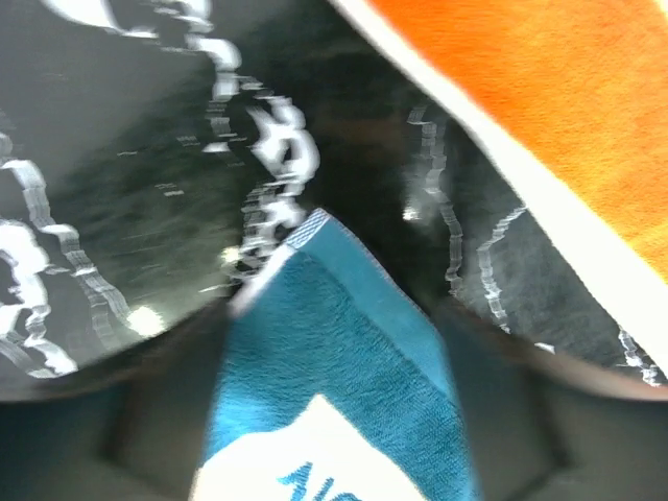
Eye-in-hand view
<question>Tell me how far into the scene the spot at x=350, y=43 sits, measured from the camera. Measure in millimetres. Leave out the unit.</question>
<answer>121</answer>
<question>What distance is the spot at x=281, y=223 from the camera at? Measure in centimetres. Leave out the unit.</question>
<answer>14.3</answer>
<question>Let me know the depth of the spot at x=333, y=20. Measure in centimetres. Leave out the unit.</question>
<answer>11.9</answer>
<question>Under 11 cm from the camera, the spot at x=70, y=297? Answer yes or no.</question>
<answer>No.</answer>
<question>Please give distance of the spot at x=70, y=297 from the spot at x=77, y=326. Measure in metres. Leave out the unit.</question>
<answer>0.013</answer>
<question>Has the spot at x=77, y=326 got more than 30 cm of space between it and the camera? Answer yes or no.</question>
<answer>No.</answer>
